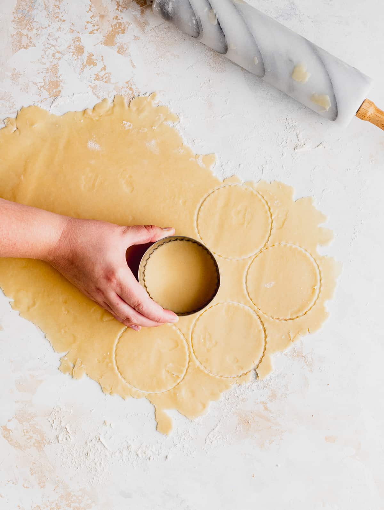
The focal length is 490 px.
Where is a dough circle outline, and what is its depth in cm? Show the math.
Pixel: (153, 392)
Edge pixels: (115, 368), (189, 360)
Span in the image = √((189 - 115)² + (368 - 360)²) = 74 px
True span ≈ 8.3 cm
Distance from the camera = focal length · true span / span in the image = 490 · 8.3 / 74 = 55.0 cm
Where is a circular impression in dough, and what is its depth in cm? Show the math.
Pixel: (228, 339)
Edge pixels: (226, 377), (230, 302)
Span in the image = √((230 - 226)² + (377 - 302)²) = 75 px
True span ≈ 8.3 cm
Distance from the camera = focal length · true span / span in the image = 490 · 8.3 / 75 = 54.2 cm
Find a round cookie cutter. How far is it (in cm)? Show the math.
Pixel: (170, 241)
Edge pixels: (148, 248), (218, 291)
Span in the image = √((218 - 148)² + (291 - 248)²) = 82 px
True span ≈ 8.7 cm
Distance from the camera = focal length · true span / span in the image = 490 · 8.7 / 82 = 52.0 cm
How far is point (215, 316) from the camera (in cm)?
54.1
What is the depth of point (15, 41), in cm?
55.8
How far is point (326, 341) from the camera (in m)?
0.552
